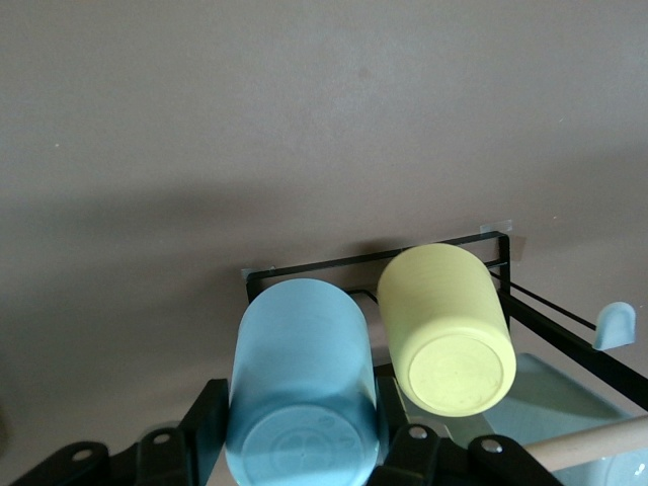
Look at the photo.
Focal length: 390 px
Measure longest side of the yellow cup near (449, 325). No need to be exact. 102mm.
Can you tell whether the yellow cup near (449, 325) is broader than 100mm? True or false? False.
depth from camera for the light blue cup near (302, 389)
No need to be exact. 135mm.
